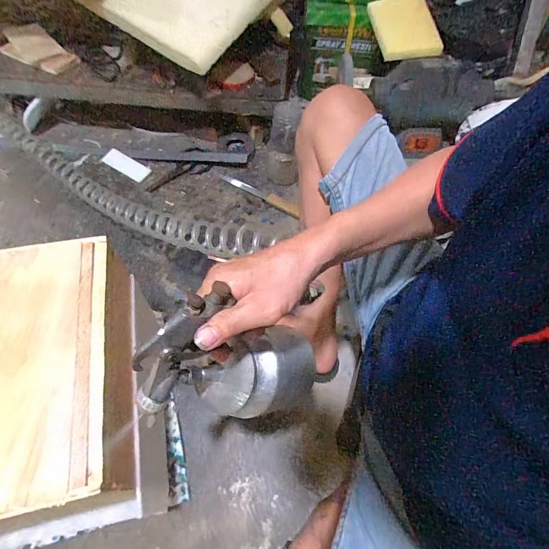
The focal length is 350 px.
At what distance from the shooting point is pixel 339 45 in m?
0.989

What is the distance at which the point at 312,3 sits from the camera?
0.946m

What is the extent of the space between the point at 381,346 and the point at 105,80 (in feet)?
3.070

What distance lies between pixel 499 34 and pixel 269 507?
4.414 ft

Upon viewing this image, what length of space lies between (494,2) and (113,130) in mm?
1155

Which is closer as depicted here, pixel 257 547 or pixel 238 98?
pixel 257 547

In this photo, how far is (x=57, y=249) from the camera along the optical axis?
1.487 feet

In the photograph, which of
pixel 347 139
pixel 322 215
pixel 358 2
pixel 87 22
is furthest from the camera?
pixel 358 2

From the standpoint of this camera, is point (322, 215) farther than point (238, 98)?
No

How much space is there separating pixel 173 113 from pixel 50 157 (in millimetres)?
360

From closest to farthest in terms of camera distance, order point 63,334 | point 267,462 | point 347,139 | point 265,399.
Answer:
point 265,399, point 63,334, point 347,139, point 267,462

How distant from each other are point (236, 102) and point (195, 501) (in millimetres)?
897

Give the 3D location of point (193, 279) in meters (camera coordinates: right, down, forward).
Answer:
(-0.194, 0.012, 0.832)

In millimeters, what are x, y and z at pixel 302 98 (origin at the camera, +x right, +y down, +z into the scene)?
(88, -564, 1120)

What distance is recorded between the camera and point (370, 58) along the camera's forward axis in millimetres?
1006

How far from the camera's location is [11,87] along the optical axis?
92.4 cm

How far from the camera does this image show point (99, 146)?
3.470 feet

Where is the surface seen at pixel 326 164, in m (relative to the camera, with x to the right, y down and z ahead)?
(0.078, -0.166, 0.524)

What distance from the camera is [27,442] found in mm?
341

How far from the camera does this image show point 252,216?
0.926 metres

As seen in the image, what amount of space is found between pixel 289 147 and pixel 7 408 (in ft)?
2.567

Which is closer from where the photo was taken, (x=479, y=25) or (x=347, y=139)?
(x=347, y=139)

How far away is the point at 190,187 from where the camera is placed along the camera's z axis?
958 mm
